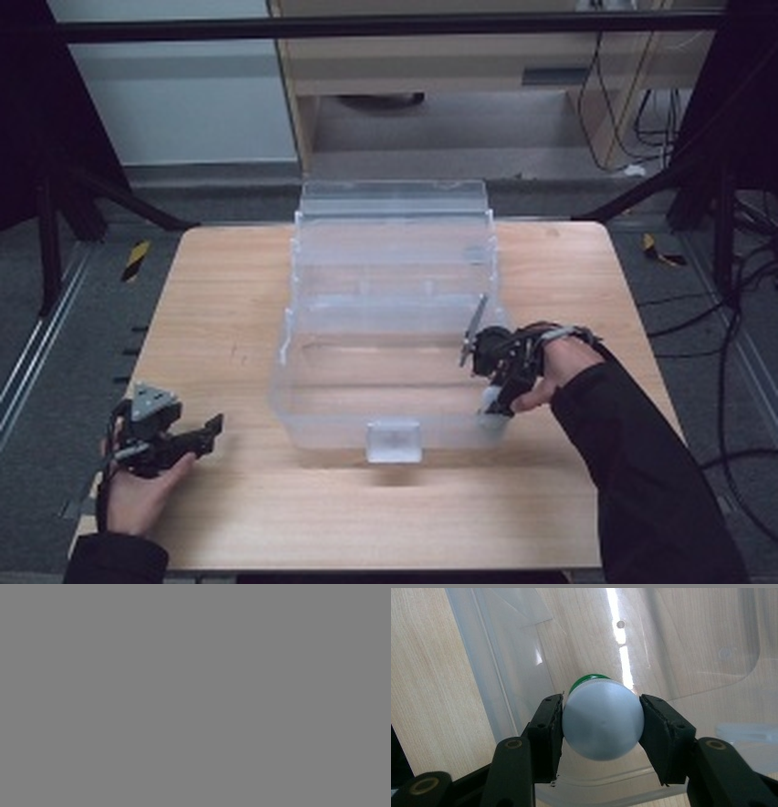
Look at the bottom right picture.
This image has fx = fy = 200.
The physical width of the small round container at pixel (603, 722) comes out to 3.8 cm.
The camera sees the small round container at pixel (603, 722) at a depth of 8.9 cm.
